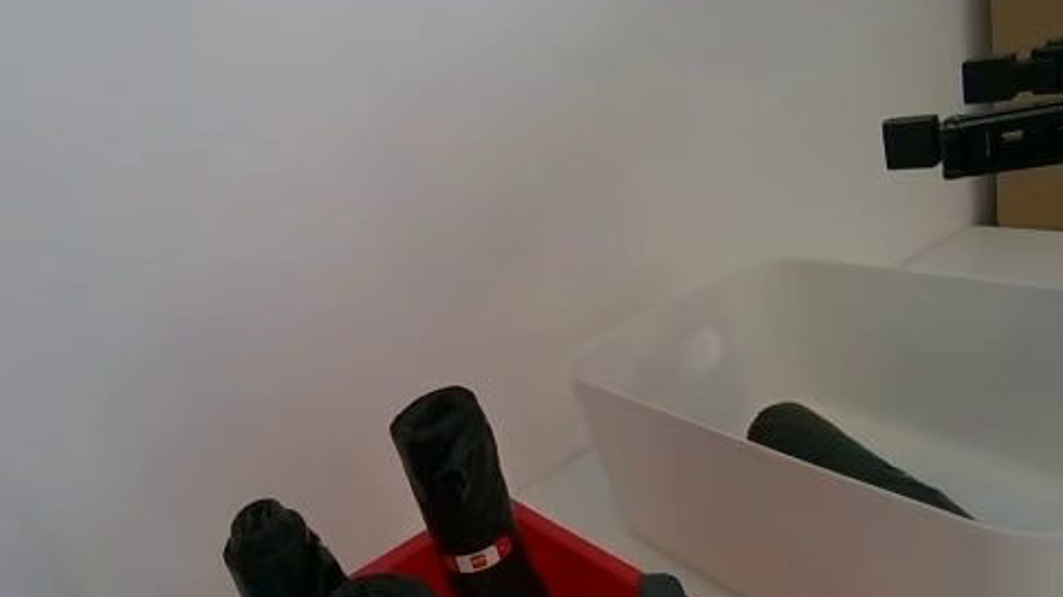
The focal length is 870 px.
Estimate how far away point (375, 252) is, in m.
0.541
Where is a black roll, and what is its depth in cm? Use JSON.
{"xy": [443, 432], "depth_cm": 38.7}
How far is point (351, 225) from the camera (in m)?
0.531
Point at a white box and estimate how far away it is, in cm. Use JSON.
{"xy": [984, 386], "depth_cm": 48.4}
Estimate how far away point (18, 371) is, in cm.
44.6
